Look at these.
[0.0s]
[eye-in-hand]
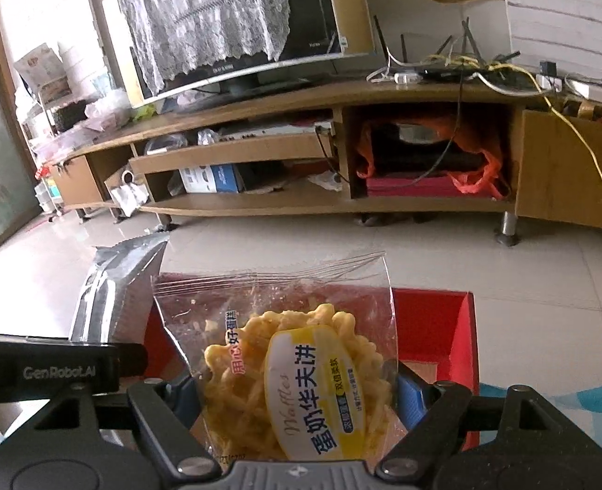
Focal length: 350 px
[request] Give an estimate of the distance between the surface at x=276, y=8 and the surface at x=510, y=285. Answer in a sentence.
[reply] The Euclidean distance from the surface at x=276, y=8 to the surface at x=510, y=285 measures 911 mm.
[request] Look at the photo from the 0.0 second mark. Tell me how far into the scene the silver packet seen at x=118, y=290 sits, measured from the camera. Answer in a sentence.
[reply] Looking through the camera, the silver packet seen at x=118, y=290 is about 179 mm away.
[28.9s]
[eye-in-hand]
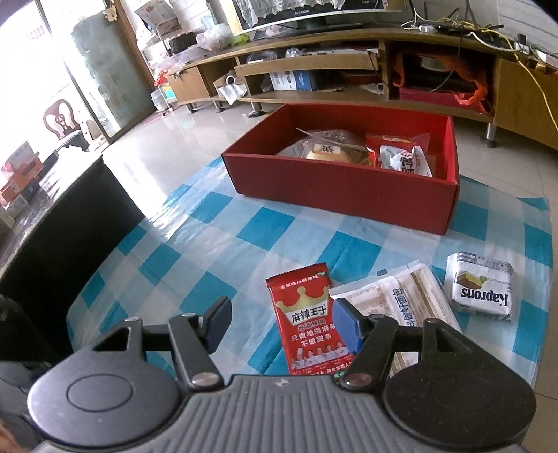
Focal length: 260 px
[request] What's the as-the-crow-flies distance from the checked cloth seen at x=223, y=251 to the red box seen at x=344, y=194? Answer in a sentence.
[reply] The distance from the checked cloth seen at x=223, y=251 to the red box seen at x=344, y=194 is 156 mm.
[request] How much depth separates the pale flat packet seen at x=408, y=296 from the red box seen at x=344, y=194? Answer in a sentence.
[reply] Measured from the camera, the red box seen at x=344, y=194 sits behind the pale flat packet seen at x=408, y=296 by 78 mm.
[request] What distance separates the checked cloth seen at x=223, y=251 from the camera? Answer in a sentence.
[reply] Along the camera's viewing axis, the checked cloth seen at x=223, y=251 is 312 mm out.
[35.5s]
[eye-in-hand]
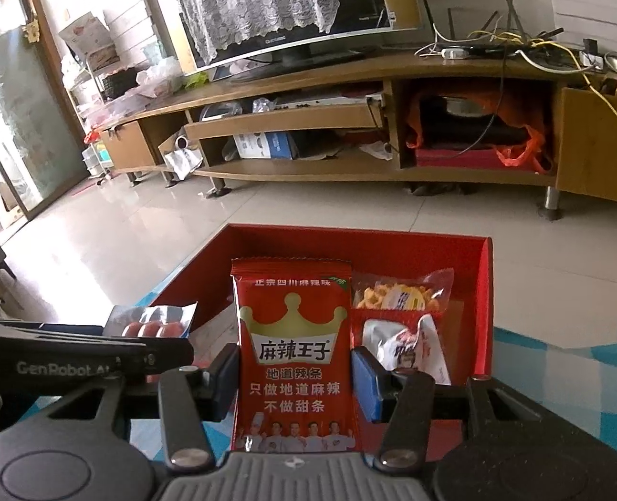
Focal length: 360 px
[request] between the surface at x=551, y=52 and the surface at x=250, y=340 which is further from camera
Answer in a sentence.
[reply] Of the surface at x=551, y=52 and the surface at x=250, y=340, the more distant from the viewpoint is the surface at x=551, y=52.
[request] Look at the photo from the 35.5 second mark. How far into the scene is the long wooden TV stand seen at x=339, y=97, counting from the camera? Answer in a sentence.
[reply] The range from the camera to the long wooden TV stand seen at x=339, y=97 is 825 mm.
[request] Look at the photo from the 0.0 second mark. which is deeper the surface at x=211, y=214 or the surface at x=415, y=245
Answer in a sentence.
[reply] Depth comparison of the surface at x=211, y=214 and the surface at x=415, y=245: the farther is the surface at x=211, y=214.
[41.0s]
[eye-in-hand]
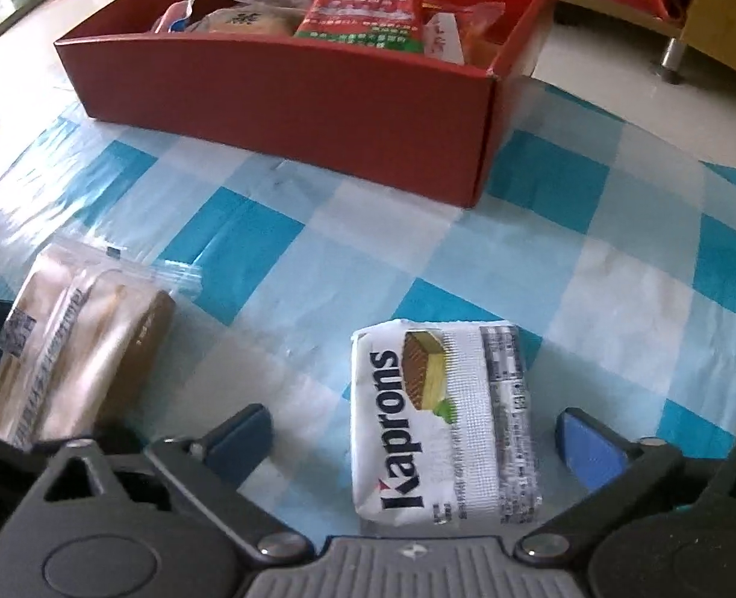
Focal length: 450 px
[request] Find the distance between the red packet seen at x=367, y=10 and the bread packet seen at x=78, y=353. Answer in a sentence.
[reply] Measured point to point, the red packet seen at x=367, y=10 and the bread packet seen at x=78, y=353 are 204 mm apart.
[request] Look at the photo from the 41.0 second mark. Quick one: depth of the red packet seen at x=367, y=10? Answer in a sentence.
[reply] The z-distance from the camera to the red packet seen at x=367, y=10 is 192 mm.
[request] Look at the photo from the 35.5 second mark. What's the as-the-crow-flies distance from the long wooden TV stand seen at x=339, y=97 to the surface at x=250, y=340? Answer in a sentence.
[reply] The 3D distance between the long wooden TV stand seen at x=339, y=97 and the surface at x=250, y=340 comes to 811 mm.
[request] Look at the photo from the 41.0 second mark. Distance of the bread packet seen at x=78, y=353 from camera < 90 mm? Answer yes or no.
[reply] No.
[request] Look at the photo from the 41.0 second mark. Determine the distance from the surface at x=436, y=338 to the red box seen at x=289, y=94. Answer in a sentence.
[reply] Measured point to point, the surface at x=436, y=338 and the red box seen at x=289, y=94 are 122 mm apart.
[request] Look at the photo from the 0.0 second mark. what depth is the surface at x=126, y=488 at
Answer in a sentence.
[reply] The estimated depth of the surface at x=126, y=488 from the camera is 42 mm.
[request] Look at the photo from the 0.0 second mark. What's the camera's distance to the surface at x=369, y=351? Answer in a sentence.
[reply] Relative to the camera, the surface at x=369, y=351 sits at a depth of 122 mm.
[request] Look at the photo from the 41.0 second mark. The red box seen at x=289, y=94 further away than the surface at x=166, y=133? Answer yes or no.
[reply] No.
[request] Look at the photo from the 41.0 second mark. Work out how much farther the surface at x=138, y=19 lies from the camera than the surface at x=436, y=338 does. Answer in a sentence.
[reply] Taking the surface at x=436, y=338 as the reference, the surface at x=138, y=19 is farther away by 109 mm.
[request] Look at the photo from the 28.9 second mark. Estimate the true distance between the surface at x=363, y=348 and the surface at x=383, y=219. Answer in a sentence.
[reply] Measured in 3D, the distance from the surface at x=363, y=348 to the surface at x=383, y=219 is 227 mm.
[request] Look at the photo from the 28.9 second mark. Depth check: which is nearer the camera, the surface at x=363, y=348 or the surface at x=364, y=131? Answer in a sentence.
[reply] The surface at x=363, y=348 and the surface at x=364, y=131 differ in depth, and the closer of them is the surface at x=363, y=348.
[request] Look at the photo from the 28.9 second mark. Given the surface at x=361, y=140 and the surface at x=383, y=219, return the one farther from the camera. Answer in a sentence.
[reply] Of the surface at x=361, y=140 and the surface at x=383, y=219, the one with the larger depth is the surface at x=361, y=140.
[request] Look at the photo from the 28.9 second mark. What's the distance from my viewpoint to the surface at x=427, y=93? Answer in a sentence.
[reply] The camera is separated from the surface at x=427, y=93 by 671 mm.
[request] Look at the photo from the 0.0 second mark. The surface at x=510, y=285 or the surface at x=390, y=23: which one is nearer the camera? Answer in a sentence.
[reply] Between the surface at x=510, y=285 and the surface at x=390, y=23, the one closer to the camera is the surface at x=510, y=285.
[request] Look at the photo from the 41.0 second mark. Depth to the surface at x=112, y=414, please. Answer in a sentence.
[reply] The image puts the surface at x=112, y=414 at a depth of 151 mm.
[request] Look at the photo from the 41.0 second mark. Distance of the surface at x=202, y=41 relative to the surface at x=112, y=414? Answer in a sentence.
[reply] The surface at x=202, y=41 lies at a distance from the surface at x=112, y=414 of about 163 mm.
